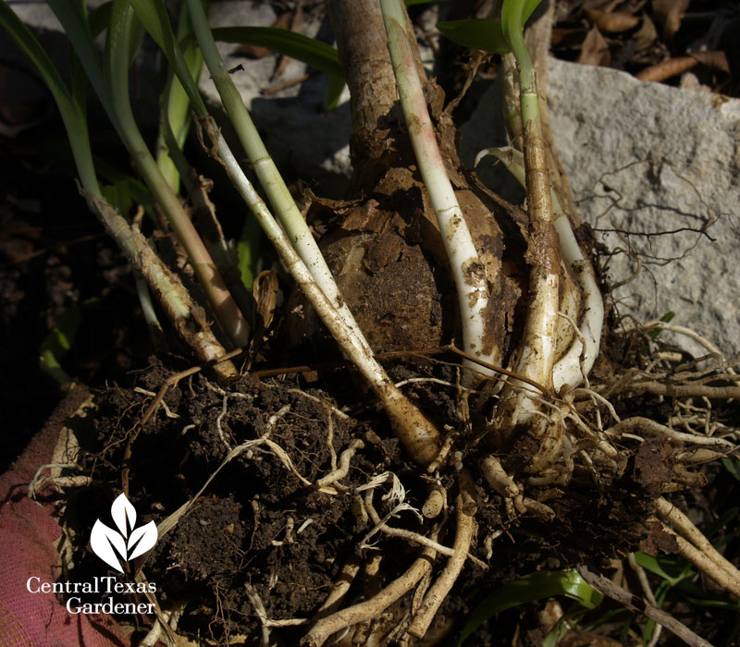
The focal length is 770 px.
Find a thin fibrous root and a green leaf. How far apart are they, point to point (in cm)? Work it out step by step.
Thin fibrous root: at (452, 562), depth ≈ 25.7 cm
Green leaf: at (280, 45), depth ≈ 35.3 cm
Gap in the image plane ≈ 21.8 cm
Depth gap = 35.3 - 25.7 = 9.6 cm
Straight-line distance = √(gap in the image plane² + depth gap²) = √(21.8² + 9.6²) = 23.8 cm
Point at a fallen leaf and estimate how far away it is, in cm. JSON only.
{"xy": [684, 66], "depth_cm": 41.6}
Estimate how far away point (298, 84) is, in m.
0.450
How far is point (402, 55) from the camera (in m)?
0.266
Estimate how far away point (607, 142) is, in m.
0.382
